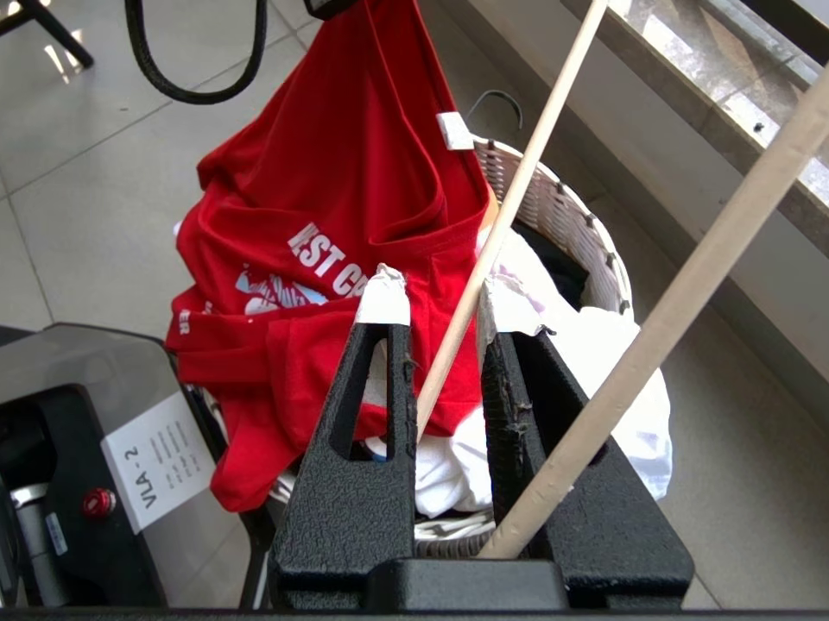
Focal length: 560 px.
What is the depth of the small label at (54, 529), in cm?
56.0
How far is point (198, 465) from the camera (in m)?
0.539
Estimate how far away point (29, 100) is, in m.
1.118
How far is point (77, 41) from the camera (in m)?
1.088
